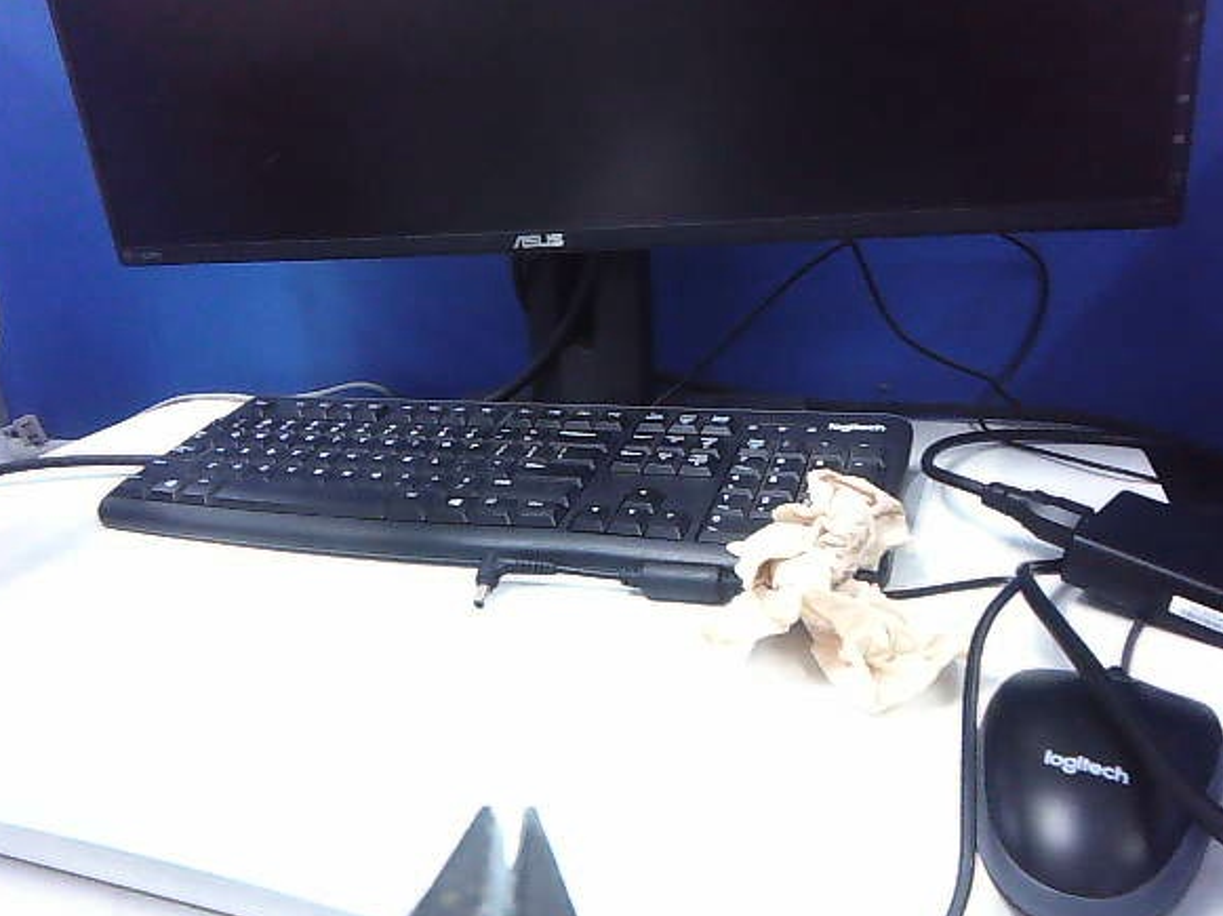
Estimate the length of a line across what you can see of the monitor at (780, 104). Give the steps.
Physical span ≈ 60.2 cm
Edge pixels: (76, 104), (1192, 104)
Span in the image = 1192 − 76 = 1116 px
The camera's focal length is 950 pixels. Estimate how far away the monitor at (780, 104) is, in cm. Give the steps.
Distance = focal length × physical span ÷ span in the image = 950 × 60.2 ÷ 1116 = 51.2 cm
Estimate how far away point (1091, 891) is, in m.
0.229
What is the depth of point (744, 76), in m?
0.452
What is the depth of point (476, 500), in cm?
48.6
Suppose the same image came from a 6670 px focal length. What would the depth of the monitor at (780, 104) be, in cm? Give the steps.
Distance = focal length × physical span ÷ span in the image = 6670 × 60.2 ÷ 1116 = 359.8 cm
